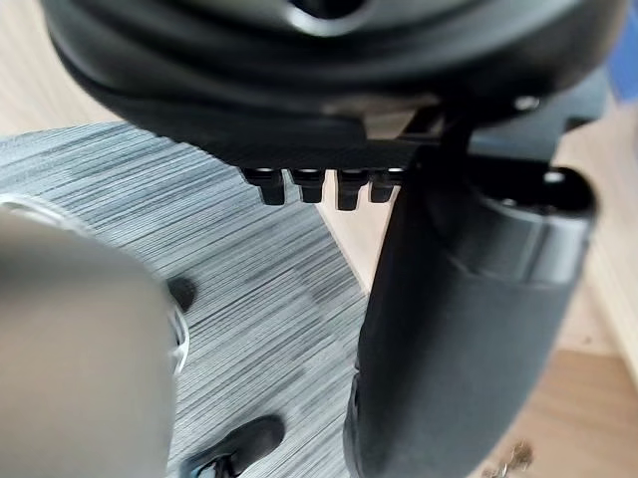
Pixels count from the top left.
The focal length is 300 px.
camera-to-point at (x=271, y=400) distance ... 23.3 inches.
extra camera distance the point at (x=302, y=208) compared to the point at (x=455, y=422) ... 23.5 inches.
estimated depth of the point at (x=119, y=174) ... 21.4 inches.
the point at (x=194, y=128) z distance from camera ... 2.3 inches.
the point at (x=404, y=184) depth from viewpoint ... 2.2 inches.
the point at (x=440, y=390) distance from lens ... 2.3 inches.
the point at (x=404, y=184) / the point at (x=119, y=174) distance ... 25.5 inches.
